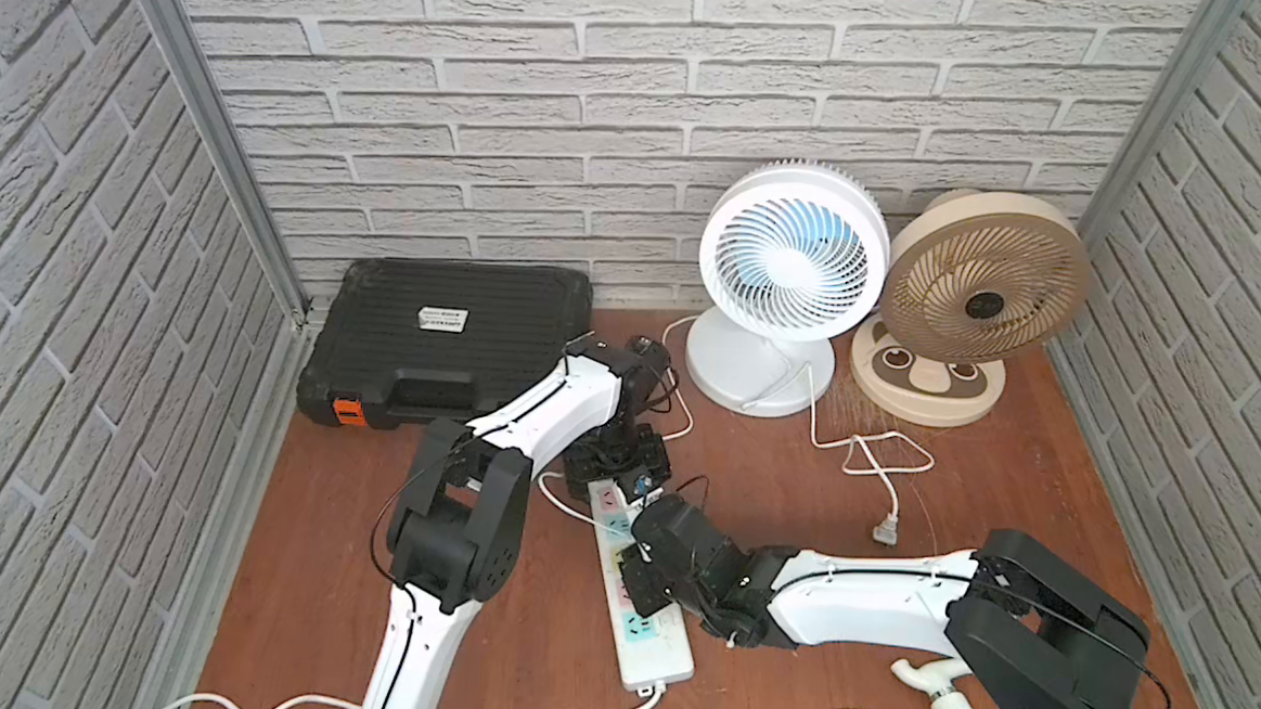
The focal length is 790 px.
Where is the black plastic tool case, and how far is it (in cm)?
(400, 344), 109.9 cm
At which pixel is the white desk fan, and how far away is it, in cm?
(795, 254), 90.4 cm
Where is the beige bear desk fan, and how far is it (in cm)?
(978, 281), 91.8 cm
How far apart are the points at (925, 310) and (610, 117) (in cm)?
46.7
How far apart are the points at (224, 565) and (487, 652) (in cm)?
36.4
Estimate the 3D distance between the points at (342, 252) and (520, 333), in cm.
32.4
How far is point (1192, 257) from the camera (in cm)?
94.7
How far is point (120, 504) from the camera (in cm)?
84.2
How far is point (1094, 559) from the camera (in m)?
0.968
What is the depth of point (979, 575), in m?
0.521
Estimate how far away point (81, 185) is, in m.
0.773
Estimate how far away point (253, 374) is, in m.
1.154
